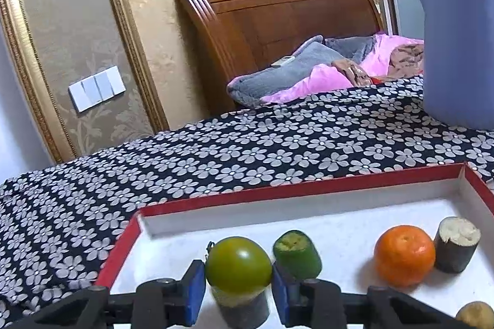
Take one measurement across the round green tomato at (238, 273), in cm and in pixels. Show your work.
Physical span ≈ 2.7 cm
Opposite edges: (238, 237), (238, 294)
Span in the image = 294 − 237 = 57 px
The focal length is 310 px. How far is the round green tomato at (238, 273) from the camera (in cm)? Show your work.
Distance from the camera = focal length × physical span ÷ span in the image = 310 × 2.7 ÷ 57 = 14.7 cm
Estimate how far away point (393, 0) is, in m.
2.454
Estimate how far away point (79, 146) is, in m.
0.846
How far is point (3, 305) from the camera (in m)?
0.251
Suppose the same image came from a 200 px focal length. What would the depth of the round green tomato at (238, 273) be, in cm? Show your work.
Distance from the camera = focal length × physical span ÷ span in the image = 200 × 2.7 ÷ 57 = 9.5 cm
